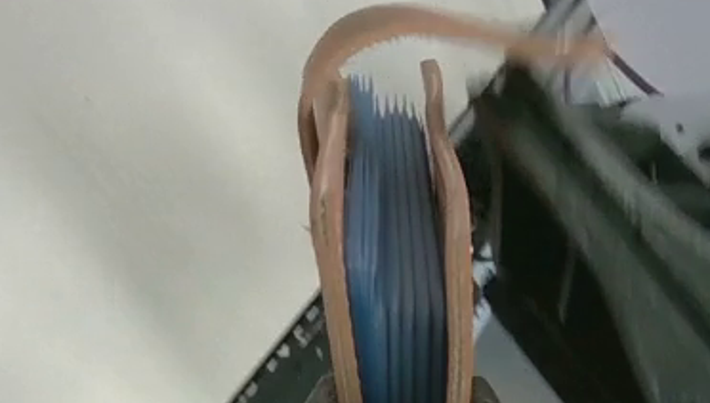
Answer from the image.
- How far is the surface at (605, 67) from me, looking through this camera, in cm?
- Close to 88 centimeters.
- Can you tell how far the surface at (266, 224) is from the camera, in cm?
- The surface at (266, 224) sits about 51 centimeters away.
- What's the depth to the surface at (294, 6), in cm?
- 56 centimeters.
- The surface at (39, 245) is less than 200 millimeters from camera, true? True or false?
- false
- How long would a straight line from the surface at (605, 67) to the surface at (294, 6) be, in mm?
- My estimate is 449 millimeters.
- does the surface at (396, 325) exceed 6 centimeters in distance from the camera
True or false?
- true
